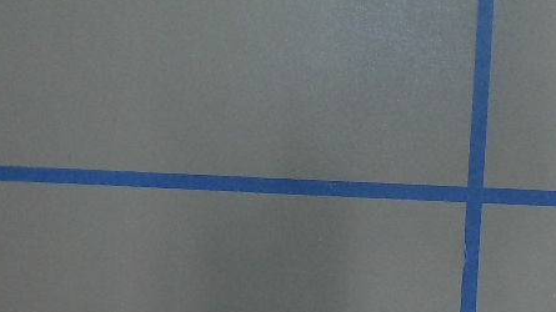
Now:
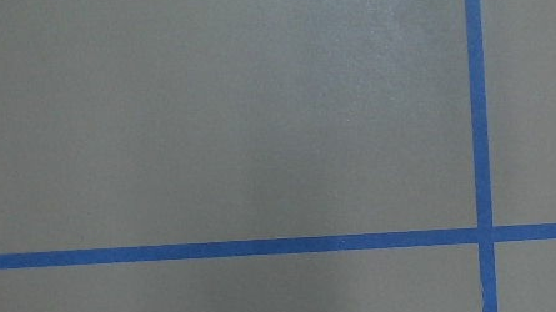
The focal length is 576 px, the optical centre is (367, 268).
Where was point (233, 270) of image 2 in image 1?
[217, 203]
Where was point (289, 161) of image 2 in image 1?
[285, 100]
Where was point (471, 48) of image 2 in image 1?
[482, 5]
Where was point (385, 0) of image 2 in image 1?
out of view
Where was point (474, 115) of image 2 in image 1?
[476, 73]
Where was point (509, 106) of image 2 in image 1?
[513, 68]
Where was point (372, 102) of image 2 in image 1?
[376, 50]
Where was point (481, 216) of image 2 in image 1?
[472, 176]
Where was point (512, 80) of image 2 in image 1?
[520, 42]
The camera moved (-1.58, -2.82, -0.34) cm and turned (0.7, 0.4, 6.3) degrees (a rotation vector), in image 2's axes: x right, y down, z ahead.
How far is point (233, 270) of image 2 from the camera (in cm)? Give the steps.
Same point in image 1: (217, 203)
Lens distortion: small
Without the rotation = (217, 203) rotated by (-0.7, -0.4, -6.3) degrees = (207, 227)
Disparity in y = 227 − 270 = -43 px
Pixels from centre = 227 − 268 = -41 px
Depth = (focal length × move down − pixels from centre × move ahead) / disparity = (576 × (-2.82) − (-41) × (-0.34)) / (-43) = (-1624.32 − 13.94) / (-43) = -1638.26 / (-43) = 38.1 cm
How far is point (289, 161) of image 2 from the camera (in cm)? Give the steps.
Same point in image 1: (285, 100)
Lens distortion: small
Without the rotation = (285, 100) rotated by (-0.7, -0.4, -6.3) degrees = (264, 118)
Disparity in y = 118 − 161 = -43 px
Pixels from centre = 118 − 268 = -150 px
Depth = (focal length × move down − pixels from centre × move ahead) / disparity = (576 × (-2.82) − (-150) × (-0.34)) / (-43) = (-1624.32 − 51) / (-43) = -1675.32 / (-43) = 39.0 cm
